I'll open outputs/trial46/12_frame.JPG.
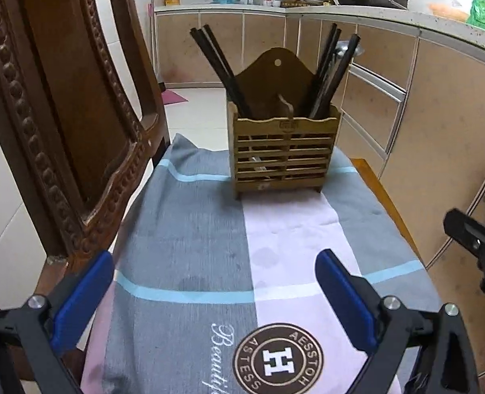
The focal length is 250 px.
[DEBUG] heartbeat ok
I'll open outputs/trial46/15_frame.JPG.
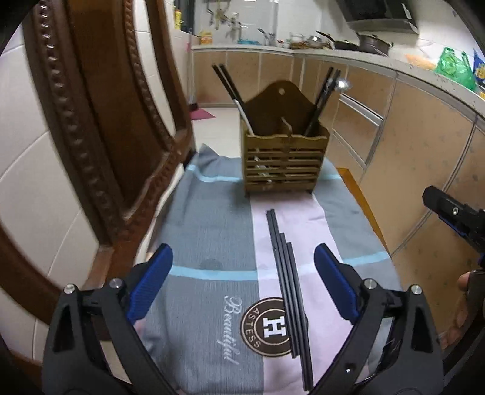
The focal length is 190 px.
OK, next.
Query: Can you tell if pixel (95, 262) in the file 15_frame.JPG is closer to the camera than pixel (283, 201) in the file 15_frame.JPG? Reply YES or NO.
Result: YES
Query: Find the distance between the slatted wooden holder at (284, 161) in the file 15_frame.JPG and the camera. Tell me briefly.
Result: I'd estimate 300 mm.
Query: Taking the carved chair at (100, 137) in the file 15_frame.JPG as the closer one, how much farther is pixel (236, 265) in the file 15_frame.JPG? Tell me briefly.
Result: by 109 mm
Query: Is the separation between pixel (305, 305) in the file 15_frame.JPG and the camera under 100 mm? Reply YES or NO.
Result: NO
